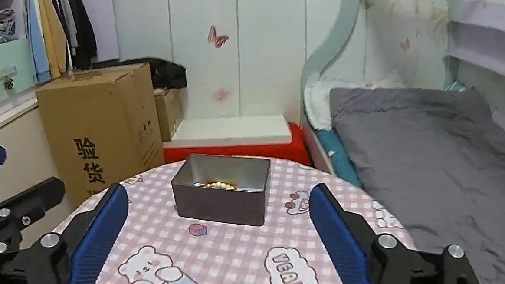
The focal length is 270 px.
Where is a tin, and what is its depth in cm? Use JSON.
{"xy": [221, 190], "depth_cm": 37.1}
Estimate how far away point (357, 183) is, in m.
0.84
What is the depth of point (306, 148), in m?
1.46
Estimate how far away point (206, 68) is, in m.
1.57
